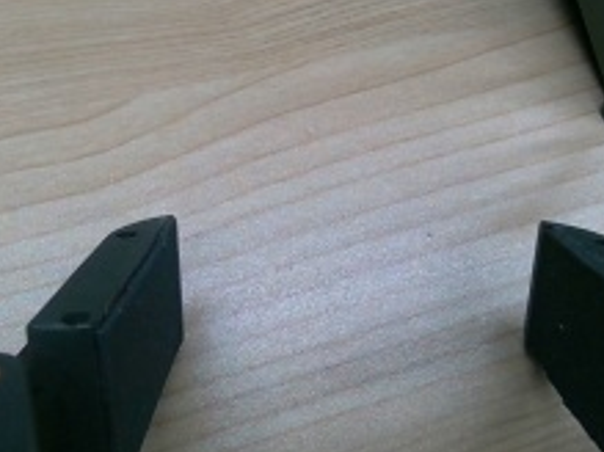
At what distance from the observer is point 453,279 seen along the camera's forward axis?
0.385 feet

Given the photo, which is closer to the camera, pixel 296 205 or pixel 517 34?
pixel 296 205

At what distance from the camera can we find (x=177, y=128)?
0.133m

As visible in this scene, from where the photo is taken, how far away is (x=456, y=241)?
12.1cm

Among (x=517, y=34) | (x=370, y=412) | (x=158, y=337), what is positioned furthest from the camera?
(x=517, y=34)

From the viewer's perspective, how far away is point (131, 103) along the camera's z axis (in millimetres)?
136

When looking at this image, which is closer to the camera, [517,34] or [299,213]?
[299,213]

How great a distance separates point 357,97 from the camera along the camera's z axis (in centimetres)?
13.9

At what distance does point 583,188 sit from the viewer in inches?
5.05

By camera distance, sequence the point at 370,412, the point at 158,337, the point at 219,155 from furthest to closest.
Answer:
the point at 219,155 > the point at 370,412 > the point at 158,337

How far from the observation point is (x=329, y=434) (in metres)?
0.103

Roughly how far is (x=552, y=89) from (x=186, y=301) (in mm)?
98

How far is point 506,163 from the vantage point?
13.1 cm

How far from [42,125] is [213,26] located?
0.157 feet

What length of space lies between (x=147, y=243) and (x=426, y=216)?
2.43 inches

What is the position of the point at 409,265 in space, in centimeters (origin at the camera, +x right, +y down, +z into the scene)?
(2.1, 0.8, 11.9)

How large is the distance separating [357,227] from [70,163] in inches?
2.46

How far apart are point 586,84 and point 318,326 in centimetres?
8.9

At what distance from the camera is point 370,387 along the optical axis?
107 millimetres

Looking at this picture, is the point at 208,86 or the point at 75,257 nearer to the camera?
the point at 75,257

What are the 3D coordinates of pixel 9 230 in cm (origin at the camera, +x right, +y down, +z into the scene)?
(-5.9, 0.1, 12.0)

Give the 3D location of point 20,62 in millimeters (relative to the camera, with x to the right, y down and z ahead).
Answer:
(-67, -39, 141)
